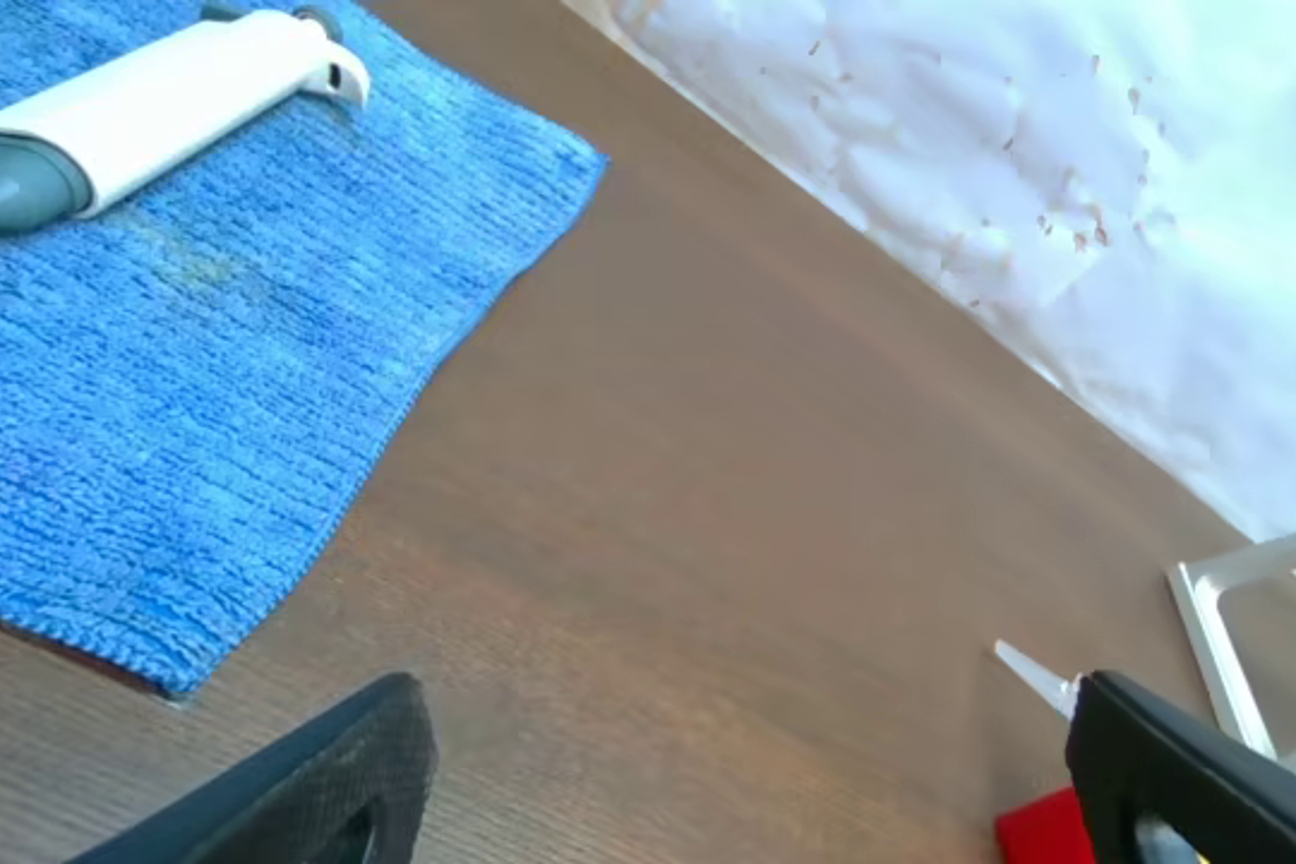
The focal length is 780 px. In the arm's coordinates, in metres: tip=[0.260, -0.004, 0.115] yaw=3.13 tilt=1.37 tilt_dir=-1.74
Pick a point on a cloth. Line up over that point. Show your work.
Cloth: pixel (224, 325)
Where the gripper would land: below the picture
Offset right in the picture ≈ -0.107 m
Offset up in the picture ≈ 0.132 m
Picture right, in the arm's axes = (cos(yaw), sin(yaw)) = (cos(3.13), sin(3.13)) = (-1.000, 0.012)
Picture up, in the arm's axes = (-sin(yaw), cos(yaw)) = (-0.012, -1.000)
Move = offset right × picture right + offset up × picture up = -0.107 × (-1.000, 0.012) + 0.132 × (-0.012, -1.000) = (0.105, -0.133) m
Target = tip + move = (0.260, -0.004) + (0.105, -0.133) = (0.365, -0.137) m
Distance to move = √(0.105² + (-0.133)²) = 0.169 m
Lined up before moving (within 0.02 m)? 0.169 ≥ 0.02, so no
